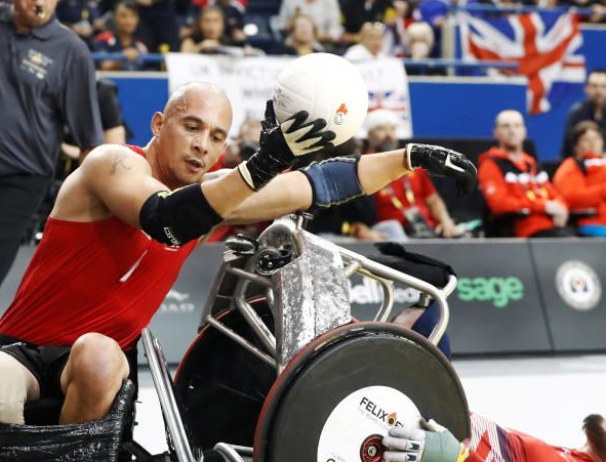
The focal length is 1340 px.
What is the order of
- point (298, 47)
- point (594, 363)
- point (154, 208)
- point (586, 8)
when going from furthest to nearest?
1. point (586, 8)
2. point (298, 47)
3. point (594, 363)
4. point (154, 208)

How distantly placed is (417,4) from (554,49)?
1.77 m

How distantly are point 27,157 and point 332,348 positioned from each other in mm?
2987

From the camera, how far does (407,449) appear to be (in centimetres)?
425

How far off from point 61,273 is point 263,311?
886 mm

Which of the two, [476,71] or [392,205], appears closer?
[392,205]

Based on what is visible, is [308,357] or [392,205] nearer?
[308,357]

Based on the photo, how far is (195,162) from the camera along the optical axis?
4.43m

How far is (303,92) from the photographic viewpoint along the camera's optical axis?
161 inches

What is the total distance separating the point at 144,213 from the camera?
4.05m

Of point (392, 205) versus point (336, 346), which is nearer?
point (336, 346)

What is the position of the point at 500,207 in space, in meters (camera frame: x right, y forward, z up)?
(1.74, 11.87, 0.21)

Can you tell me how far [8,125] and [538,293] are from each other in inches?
229

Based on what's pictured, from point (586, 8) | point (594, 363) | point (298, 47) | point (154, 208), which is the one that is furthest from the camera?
point (586, 8)

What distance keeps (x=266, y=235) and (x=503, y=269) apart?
22.3 feet

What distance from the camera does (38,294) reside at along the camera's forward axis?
4.45m

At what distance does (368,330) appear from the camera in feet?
14.2

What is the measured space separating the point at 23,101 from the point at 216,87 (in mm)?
2503

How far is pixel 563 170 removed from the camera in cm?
1248

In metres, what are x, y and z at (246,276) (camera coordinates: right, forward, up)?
(-0.20, 4.75, -0.16)

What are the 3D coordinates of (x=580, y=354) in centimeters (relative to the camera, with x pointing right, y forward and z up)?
(231, 1120, -103)

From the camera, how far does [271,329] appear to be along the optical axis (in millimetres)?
4960

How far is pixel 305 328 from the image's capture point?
14.5 feet
